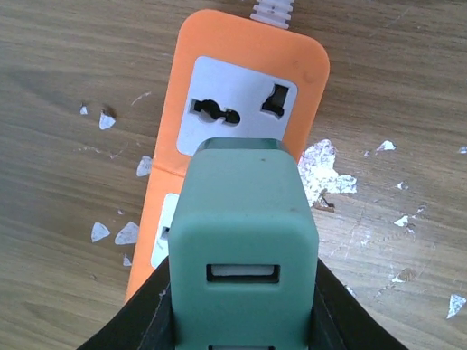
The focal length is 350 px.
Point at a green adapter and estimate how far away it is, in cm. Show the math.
Position in the image: (243, 237)
Edges: (169, 252), (317, 252)
Span in pixels = 317 - 169 = 148 px
Real span ~ 2.6 cm
Depth = focal length * real span / span in pixels = 350 * 2.6 / 148 = 6.1 cm
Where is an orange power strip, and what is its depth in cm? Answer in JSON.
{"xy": [225, 50], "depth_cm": 10.9}
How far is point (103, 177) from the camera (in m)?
0.168
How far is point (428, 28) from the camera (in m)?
0.124
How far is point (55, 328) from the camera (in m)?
0.204
